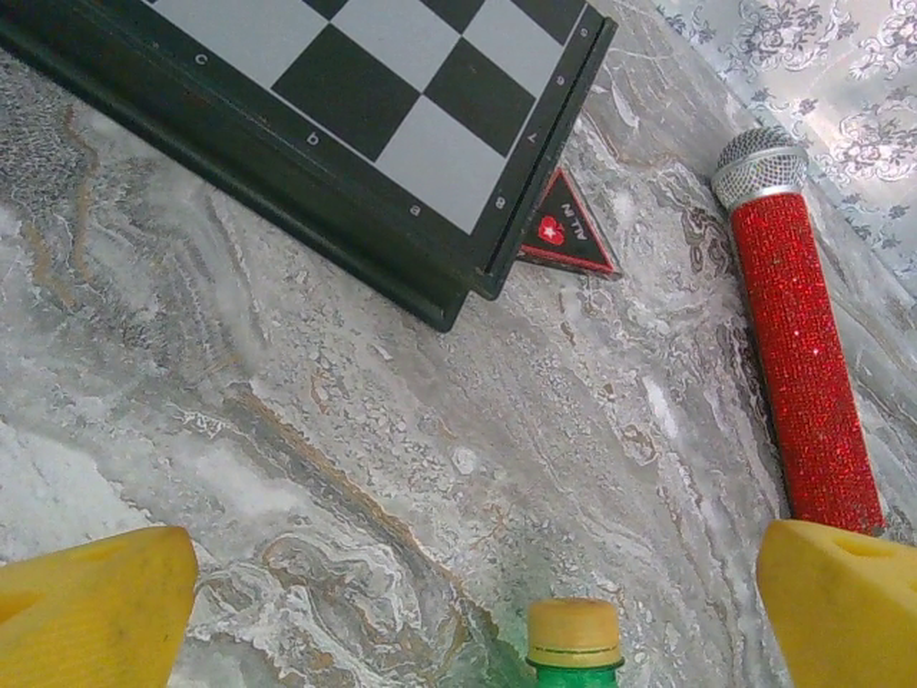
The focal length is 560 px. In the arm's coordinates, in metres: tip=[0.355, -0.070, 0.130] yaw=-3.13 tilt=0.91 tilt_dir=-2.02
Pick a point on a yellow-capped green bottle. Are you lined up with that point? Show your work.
Yellow-capped green bottle: pixel (573, 645)
Where the gripper would land if lowered straight down: (302, 549)
Gap right in the image ≈ 0.078 m
Gap up in the image ≈ -0.029 m
Image right, in the arm's axes = (cos(yaw), sin(yaw)) = (cos(-3.13), sin(-3.13)) = (-1.000, -0.012)
Image up, in the arm's axes = (-sin(yaw), cos(yaw)) = (0.012, -1.000)
Move = gap right * image right + gap up * image up = 0.078 * (-1.000, -0.012) + (-0.029) * (0.012, -1.000) = (-0.078, 0.028) m
New position = tip + move = (0.355, -0.070) + (-0.078, 0.028) = (0.277, -0.042) m
Distance to move = sqrt((-0.078)^2 + 0.028^2) = 0.083 m
Lined up (within 0.02 m)? 0.083 >= 0.02, so no
